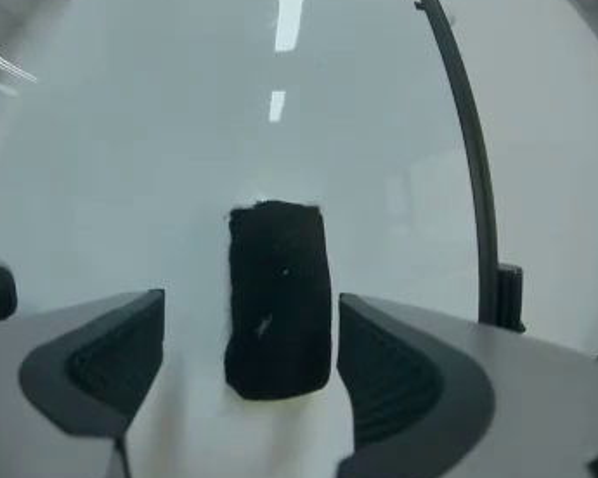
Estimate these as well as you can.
**Question:** Where along the depth axis is the spot at pixel x=269, y=11, counting from the camera in cm? Number only.
**Answer:** 16.8

**Question:** Estimate the distance between the camera and the spot at pixel x=181, y=122. Give it in cm. Number only.
**Answer:** 16.5

**Question:** Check if the spot at pixel x=134, y=77 is closer to camera than the spot at pixel x=446, y=303. Yes or no?
**Answer:** yes

**Question:** So how far is the spot at pixel x=181, y=122 from the spot at pixel x=44, y=232 in cm? Number only.
**Answer:** 14.9

**Question:** Now find how far the spot at pixel x=432, y=241 is from the spot at pixel x=446, y=303. Give it in cm. Number only.
**Answer:** 5.2

